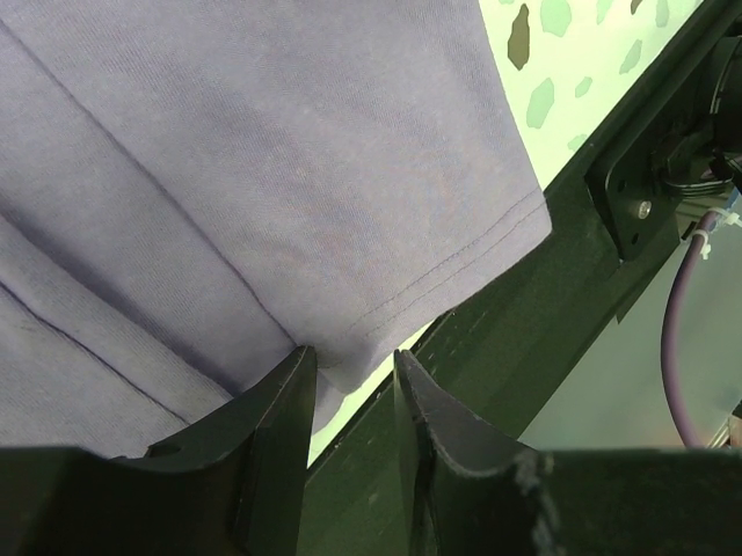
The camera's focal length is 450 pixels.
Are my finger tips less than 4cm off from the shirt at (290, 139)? no
